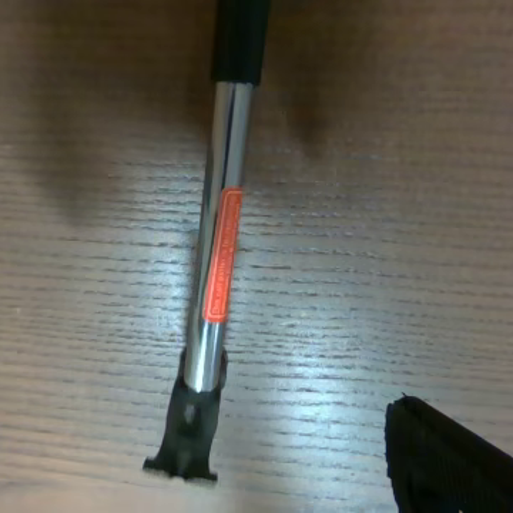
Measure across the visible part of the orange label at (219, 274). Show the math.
Physical size ≈ 3.5 cm
Opposite edges: (213, 321), (231, 188)
Apparent size = √((231 − 213)² + (321 − 188)²) = 134 px
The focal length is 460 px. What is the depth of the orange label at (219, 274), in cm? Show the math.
Distance from the camera = focal length × physical size ÷ apparent size = 460 × 3.5 ÷ 134 = 12.0 cm
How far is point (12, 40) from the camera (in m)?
0.129
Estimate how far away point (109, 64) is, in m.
0.129
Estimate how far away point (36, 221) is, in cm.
14.8
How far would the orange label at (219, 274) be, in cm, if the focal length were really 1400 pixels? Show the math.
Distance from the camera = focal length × physical size ÷ apparent size = 1400 × 3.5 ÷ 134 = 36.6 cm
